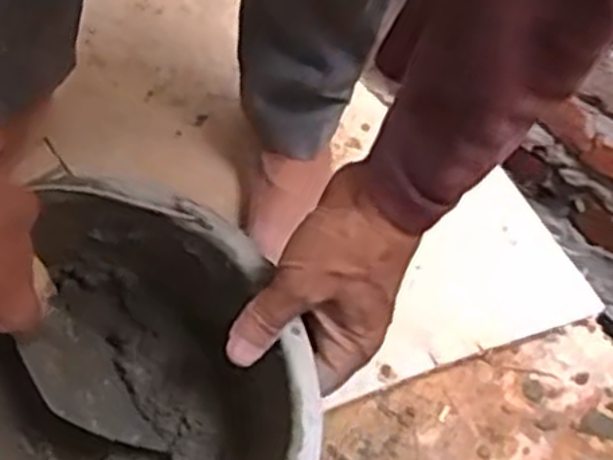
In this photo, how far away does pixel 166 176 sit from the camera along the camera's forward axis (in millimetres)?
777

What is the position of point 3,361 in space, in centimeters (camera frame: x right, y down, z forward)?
(-20.7, 9.0, 56.7)

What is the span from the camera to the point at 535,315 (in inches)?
31.10

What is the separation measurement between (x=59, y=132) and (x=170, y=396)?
31.4 centimetres

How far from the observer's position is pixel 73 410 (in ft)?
1.68

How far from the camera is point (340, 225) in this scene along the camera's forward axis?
1.453 ft

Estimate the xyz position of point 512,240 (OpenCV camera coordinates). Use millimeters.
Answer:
(165, 7, 809)

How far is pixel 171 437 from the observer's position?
0.57 meters

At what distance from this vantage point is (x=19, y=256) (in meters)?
0.41

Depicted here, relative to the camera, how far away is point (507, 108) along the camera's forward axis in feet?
1.26

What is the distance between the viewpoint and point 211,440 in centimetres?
56.9

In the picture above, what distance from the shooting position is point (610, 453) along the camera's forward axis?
2.456 feet

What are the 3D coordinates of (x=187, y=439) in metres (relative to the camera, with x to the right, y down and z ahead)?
(-0.080, 0.136, 0.568)
